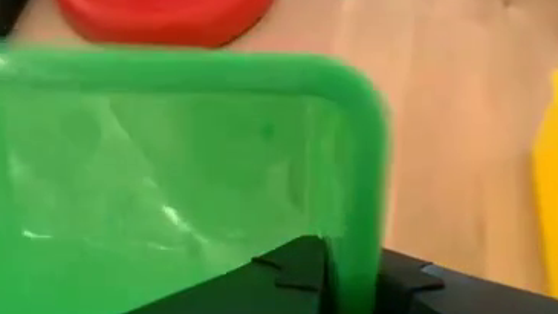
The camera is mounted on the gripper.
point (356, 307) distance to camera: 8 cm
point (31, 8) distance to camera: 33 cm
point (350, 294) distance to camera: 8 cm
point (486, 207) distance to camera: 27 cm
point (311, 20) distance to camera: 34 cm
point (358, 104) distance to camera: 7 cm
